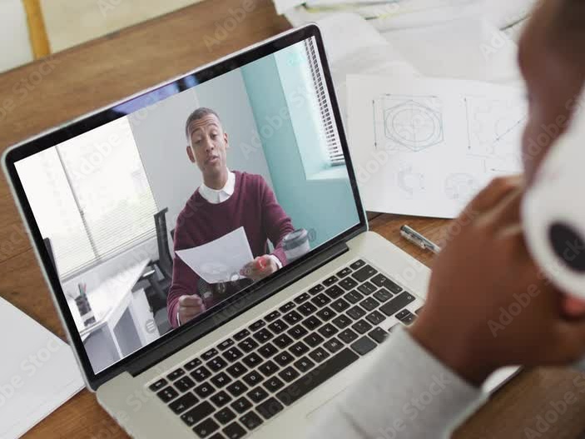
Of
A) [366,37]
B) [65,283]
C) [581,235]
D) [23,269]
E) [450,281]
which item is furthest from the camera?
[366,37]

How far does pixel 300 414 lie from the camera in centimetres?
65

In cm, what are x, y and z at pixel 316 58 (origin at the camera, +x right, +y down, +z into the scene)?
(2, -16, 75)

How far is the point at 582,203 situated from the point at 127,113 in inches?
18.9

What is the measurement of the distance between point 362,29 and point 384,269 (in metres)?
0.42

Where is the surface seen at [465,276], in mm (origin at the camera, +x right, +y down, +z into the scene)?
(94, 31, 408)

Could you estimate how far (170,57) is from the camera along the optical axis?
3.54 ft

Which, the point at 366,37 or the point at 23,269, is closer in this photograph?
the point at 23,269

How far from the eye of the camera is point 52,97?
3.40ft

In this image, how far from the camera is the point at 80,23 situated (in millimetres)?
2097

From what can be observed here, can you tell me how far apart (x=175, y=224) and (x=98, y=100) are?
39cm

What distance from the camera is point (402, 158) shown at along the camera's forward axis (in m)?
0.89

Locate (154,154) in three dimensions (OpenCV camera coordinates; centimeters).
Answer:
(-12, -6, 70)

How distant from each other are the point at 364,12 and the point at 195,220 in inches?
21.1

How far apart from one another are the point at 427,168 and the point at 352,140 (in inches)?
3.8

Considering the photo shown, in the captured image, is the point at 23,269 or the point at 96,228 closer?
the point at 96,228

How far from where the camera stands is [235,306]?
74 centimetres

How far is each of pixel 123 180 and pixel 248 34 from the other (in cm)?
49

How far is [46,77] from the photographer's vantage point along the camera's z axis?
1.07 m

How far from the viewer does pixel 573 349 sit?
375mm

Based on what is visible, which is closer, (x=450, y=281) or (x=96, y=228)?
(x=450, y=281)

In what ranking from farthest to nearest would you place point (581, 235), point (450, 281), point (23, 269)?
point (23, 269) > point (450, 281) > point (581, 235)

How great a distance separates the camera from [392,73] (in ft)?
3.16
